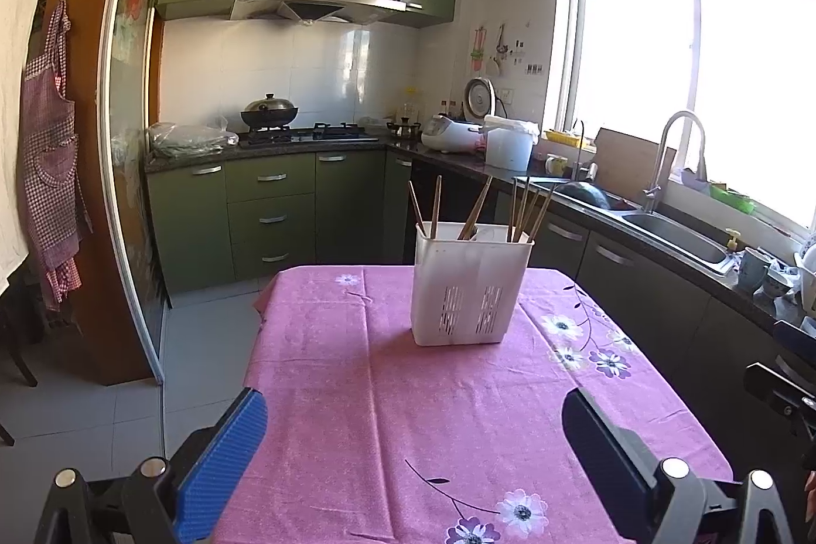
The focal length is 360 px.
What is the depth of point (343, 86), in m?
2.04
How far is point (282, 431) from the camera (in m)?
0.34
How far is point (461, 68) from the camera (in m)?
1.91
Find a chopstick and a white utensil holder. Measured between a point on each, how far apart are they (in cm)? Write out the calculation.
Chopstick: pixel (477, 208), depth ≈ 45.3 cm
White utensil holder: pixel (467, 285), depth ≈ 44.3 cm
Gap in the image plane ≈ 10.1 cm
Depth gap = 45.3 - 44.3 = 1.0 cm
Distance = √(gap in the image plane² + depth gap²) = √(10.1² + 1.0²) = 10.1 cm
